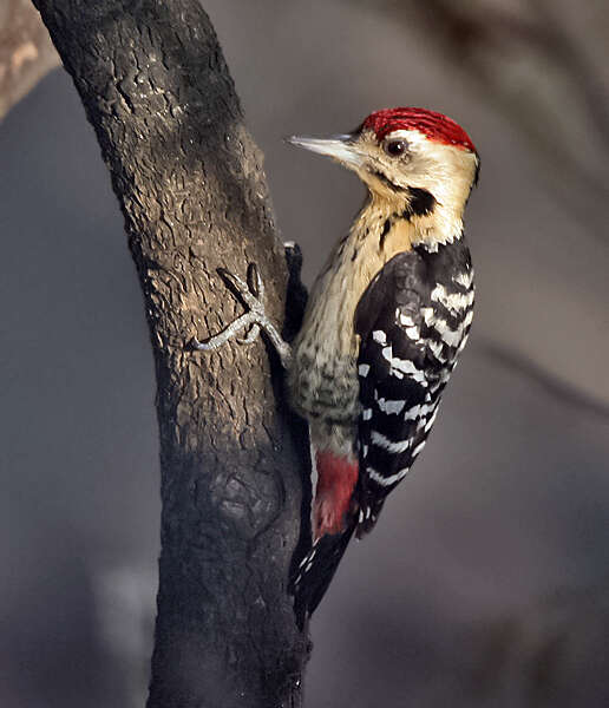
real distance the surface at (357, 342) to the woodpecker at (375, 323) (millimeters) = 9
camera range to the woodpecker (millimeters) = 398
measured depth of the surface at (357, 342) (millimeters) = 402
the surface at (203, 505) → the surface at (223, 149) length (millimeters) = 104
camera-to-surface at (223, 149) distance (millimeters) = 378
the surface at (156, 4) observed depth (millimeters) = 357
